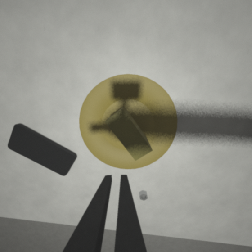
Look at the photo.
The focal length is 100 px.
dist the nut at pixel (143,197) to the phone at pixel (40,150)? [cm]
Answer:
about 27.0cm
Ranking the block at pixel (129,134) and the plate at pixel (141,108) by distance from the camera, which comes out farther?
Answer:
the plate
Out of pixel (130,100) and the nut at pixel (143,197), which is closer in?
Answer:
pixel (130,100)
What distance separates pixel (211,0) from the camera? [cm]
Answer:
about 15.0cm
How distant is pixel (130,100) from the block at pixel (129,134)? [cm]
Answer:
about 7.2cm
